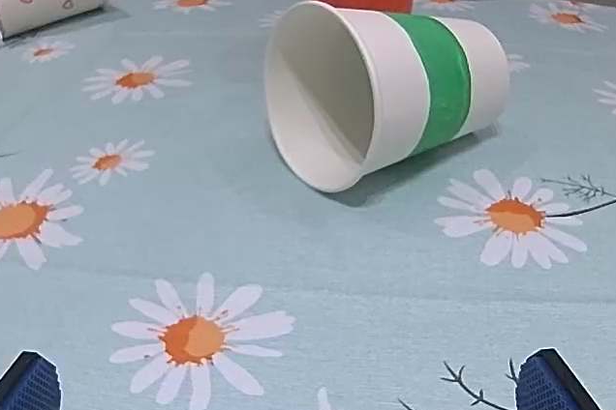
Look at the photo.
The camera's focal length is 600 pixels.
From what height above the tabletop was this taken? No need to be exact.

about 5 inches

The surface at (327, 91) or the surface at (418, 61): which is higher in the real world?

the surface at (418, 61)

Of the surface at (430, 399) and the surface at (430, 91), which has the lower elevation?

the surface at (430, 399)

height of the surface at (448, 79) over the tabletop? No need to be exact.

about 2 inches

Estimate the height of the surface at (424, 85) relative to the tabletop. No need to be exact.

about 2 inches

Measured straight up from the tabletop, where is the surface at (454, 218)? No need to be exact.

about 0 inches

